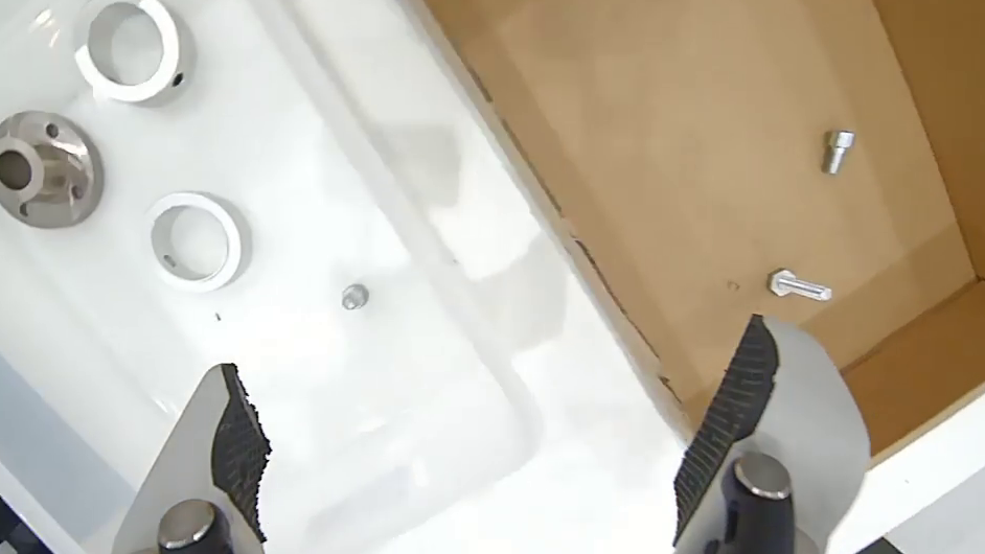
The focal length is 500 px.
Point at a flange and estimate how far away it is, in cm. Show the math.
Pixel: (46, 168)
Edge pixels: (43, 112), (43, 228)
Span in pixels = 228 − 112 = 116 px
True span ≈ 5.5 cm
Depth = focal length × true span ÷ span in pixels = 500 × 5.5 ÷ 116 = 23.7 cm
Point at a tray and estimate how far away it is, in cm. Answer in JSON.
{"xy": [401, 400], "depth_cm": 28.9}
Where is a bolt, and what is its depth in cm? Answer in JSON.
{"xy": [352, 296], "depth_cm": 26.9}
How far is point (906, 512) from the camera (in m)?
0.330
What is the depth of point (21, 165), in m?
0.226
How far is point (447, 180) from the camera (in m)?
0.255
